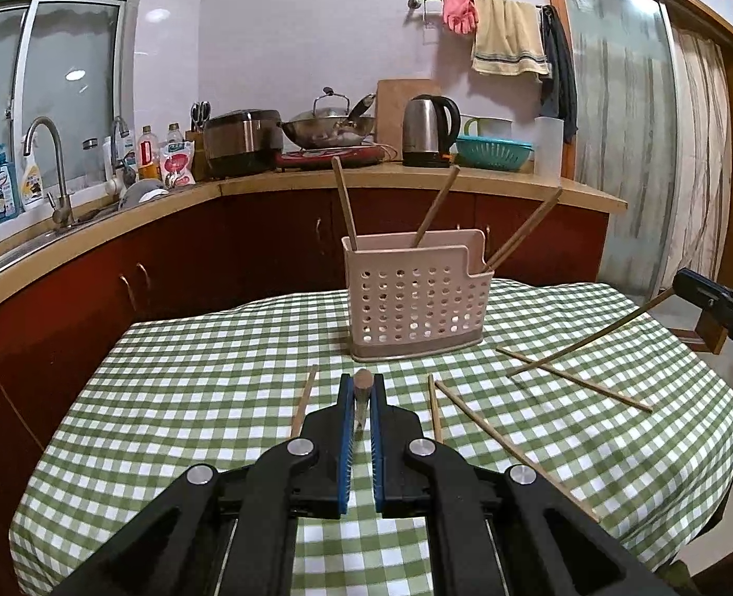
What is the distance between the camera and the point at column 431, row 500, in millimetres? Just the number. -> 60
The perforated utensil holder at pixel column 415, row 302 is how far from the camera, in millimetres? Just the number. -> 371
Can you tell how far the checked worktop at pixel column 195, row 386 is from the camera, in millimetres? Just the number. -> 352
